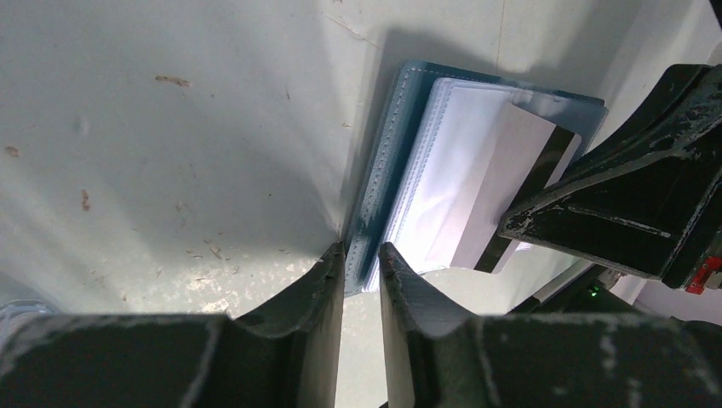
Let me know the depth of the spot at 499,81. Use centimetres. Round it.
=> about 15 centimetres
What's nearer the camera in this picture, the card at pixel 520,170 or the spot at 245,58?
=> the spot at 245,58
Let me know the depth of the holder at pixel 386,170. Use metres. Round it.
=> about 0.14 metres
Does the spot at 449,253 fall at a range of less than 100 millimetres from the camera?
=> no
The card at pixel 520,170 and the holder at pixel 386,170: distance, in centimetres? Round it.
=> about 8 centimetres
